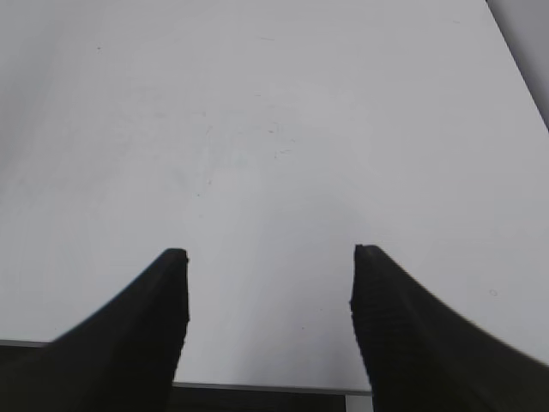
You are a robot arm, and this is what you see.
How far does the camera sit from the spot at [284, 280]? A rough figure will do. It's about 0.37 m away.
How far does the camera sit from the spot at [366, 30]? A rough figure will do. It's about 0.60 m away.
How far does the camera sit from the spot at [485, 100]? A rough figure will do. It's about 0.51 m away.
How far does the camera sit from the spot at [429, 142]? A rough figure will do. It's about 0.47 m away.
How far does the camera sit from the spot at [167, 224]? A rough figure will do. It's about 0.40 m away.
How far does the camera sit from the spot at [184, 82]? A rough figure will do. It's about 0.52 m away.
